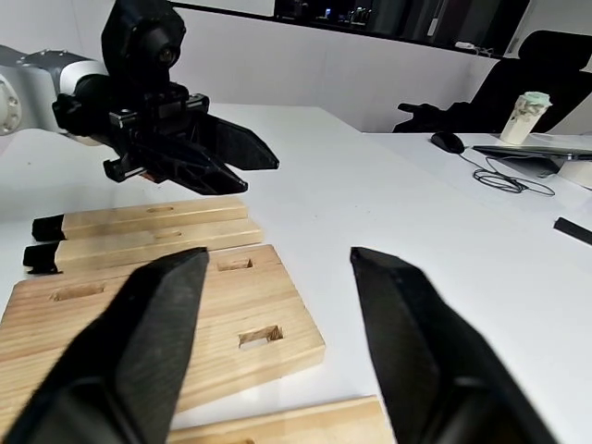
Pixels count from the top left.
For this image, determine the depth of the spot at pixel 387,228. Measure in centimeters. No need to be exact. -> I'd say 43 centimeters.
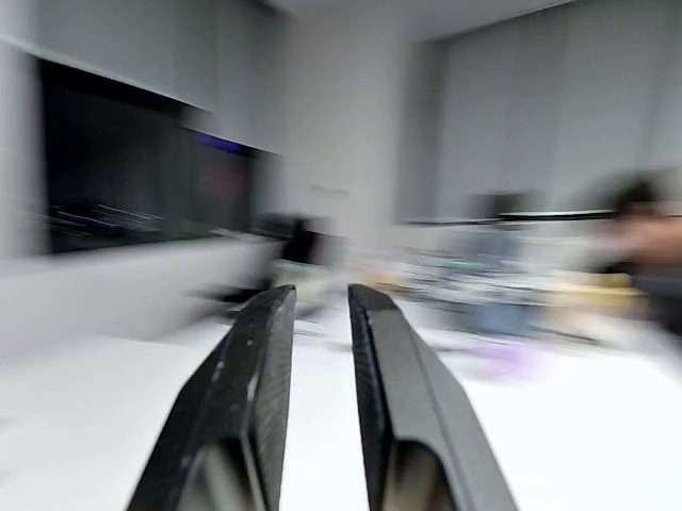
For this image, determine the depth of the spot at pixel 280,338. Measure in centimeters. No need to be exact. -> I'd say 8 centimeters.
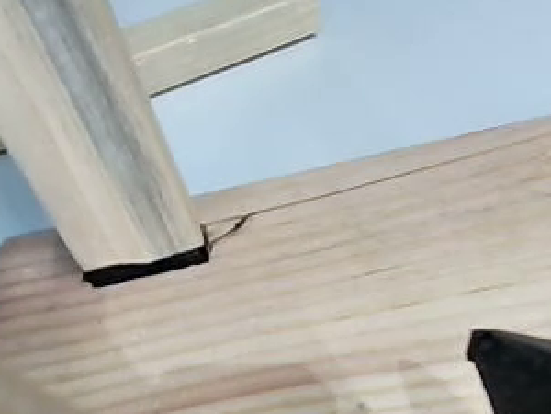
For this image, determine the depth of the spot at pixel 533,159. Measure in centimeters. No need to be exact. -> I'd say 18 centimeters.
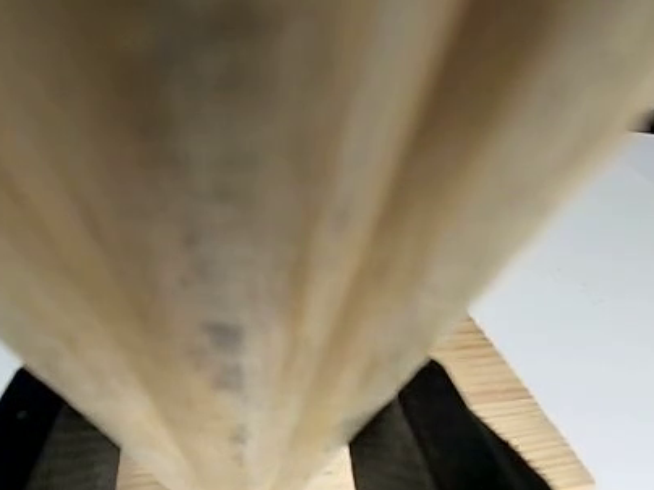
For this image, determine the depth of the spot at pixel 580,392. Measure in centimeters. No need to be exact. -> I'd say 35 centimeters.
